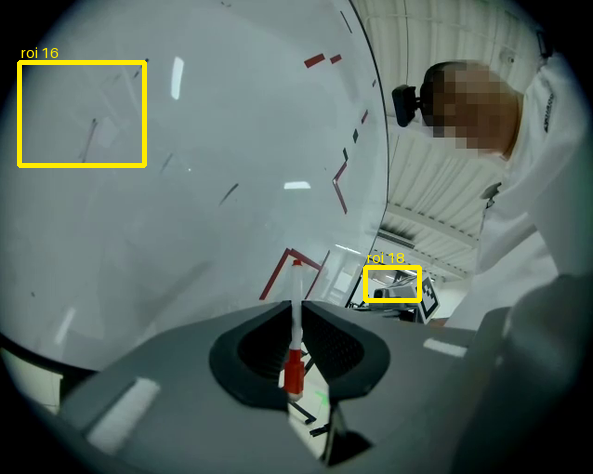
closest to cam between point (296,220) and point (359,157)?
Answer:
point (296,220)
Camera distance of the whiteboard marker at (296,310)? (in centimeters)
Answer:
10.4 centimeters
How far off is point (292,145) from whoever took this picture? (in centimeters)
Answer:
14.1 centimeters
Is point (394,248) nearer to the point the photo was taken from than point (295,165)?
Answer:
no
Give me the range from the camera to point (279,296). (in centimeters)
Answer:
21.3 centimeters
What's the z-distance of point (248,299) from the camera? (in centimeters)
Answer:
16.4 centimeters
